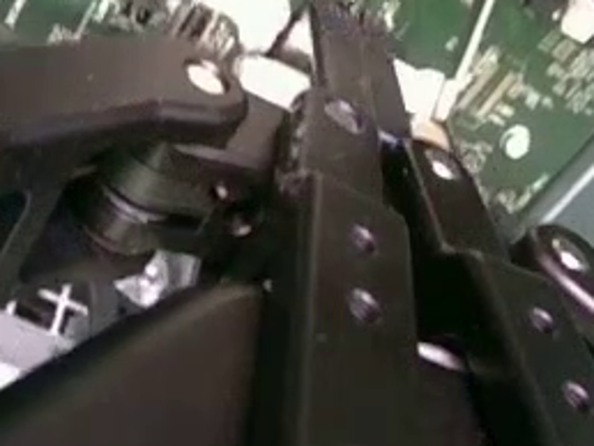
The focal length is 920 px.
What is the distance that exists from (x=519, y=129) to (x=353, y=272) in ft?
0.516

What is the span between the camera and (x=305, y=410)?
0.069 metres

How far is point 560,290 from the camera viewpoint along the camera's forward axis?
0.114 meters

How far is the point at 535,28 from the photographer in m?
0.216

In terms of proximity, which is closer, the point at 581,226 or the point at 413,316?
the point at 413,316

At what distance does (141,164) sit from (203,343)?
34 mm

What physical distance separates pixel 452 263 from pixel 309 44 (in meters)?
0.059

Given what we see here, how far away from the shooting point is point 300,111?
12.2 cm

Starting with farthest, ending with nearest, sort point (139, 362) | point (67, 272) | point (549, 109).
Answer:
point (549, 109) > point (67, 272) > point (139, 362)

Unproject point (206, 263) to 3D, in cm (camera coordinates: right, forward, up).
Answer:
(-1.1, 11.5, -0.5)

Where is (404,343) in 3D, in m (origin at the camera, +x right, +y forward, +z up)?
(0.009, 0.083, -0.010)

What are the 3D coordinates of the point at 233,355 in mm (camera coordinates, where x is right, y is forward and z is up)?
(-5, 80, -11)

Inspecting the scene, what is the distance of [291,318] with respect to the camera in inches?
3.11

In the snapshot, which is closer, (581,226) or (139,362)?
(139,362)

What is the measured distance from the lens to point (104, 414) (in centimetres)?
6.8

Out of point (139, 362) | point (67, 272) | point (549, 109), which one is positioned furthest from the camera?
point (549, 109)

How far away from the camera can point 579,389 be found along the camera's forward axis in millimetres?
90

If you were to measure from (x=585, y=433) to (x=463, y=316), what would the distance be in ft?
0.066

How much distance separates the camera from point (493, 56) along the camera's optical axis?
221mm

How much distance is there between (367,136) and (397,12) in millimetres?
95

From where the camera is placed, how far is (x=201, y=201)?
0.113 metres

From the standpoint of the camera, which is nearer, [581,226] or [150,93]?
[150,93]

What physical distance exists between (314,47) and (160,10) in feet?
0.244
